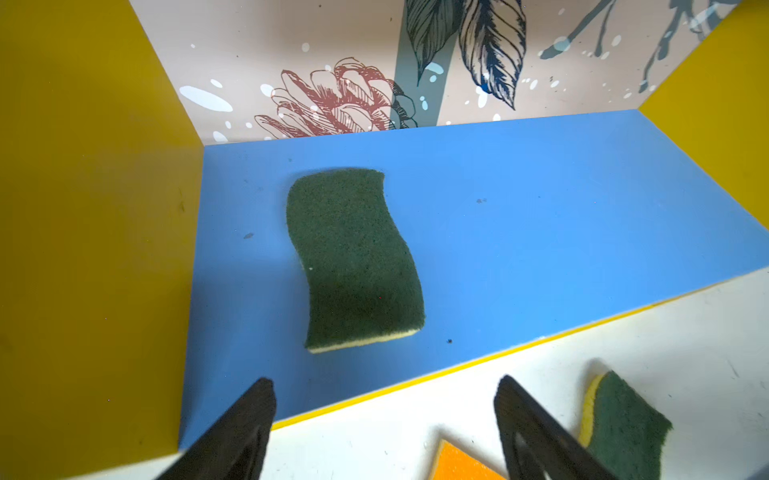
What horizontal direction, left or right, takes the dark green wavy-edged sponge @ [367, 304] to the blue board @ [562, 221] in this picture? right
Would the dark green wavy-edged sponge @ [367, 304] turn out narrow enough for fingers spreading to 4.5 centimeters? No.
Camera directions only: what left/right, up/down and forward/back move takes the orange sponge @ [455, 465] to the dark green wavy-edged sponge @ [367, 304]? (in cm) left by 7.3; up by 15.5; back by 8.5
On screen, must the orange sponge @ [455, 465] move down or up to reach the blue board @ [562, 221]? up
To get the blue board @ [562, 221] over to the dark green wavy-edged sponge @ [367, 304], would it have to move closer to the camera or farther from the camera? closer
